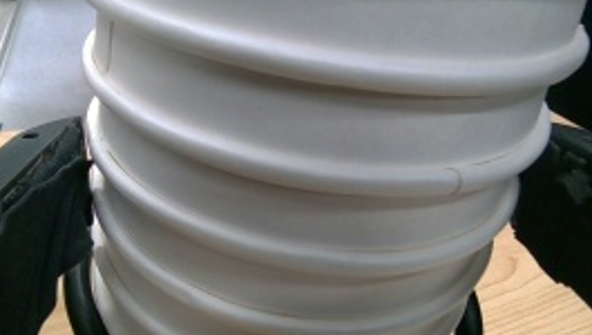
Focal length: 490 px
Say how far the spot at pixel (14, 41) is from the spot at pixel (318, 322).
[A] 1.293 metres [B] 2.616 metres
[B]
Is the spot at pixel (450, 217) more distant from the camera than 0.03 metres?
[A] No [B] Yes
[B]
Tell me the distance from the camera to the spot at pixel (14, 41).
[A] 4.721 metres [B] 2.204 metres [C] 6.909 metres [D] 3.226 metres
[B]
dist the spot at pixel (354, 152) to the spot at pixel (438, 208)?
0.016 metres.
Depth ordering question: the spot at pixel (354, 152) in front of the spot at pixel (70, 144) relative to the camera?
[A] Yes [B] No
[A]
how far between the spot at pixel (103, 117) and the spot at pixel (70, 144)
0.018 metres.
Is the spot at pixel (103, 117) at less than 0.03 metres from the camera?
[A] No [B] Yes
[A]
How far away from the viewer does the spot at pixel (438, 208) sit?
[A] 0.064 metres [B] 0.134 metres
[A]
